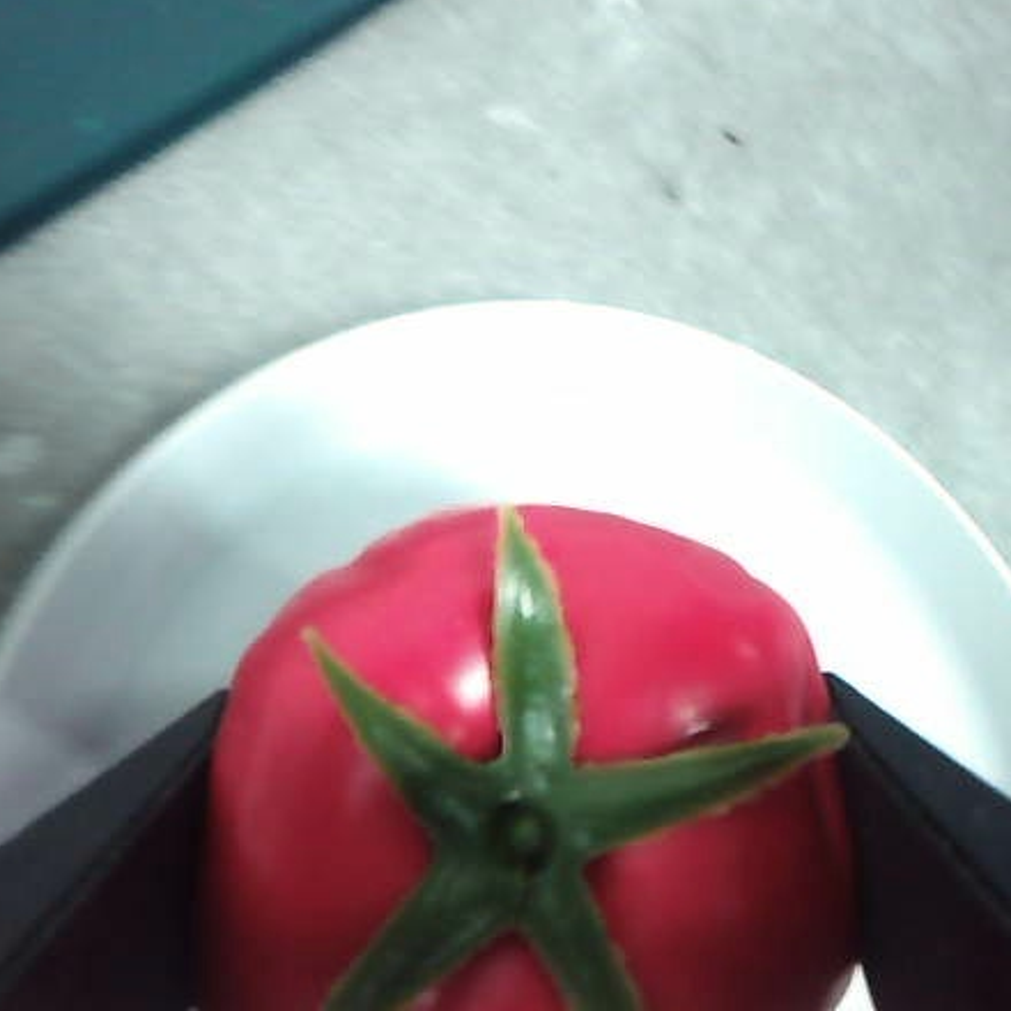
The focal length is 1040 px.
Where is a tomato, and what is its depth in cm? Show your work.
Pixel: (502, 653)
Endpoints: (214, 758), (828, 758)
Size in the image = 828 - 214 = 614 px
Real size ≈ 5.8 cm
Distance from the camera = focal length * real size / size in the image = 1040 * 5.8 / 614 = 9.8 cm
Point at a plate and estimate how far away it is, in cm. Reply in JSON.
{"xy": [598, 407], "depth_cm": 20.4}
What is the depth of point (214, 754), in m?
0.104
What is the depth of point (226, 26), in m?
0.223
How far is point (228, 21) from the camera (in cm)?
22.4
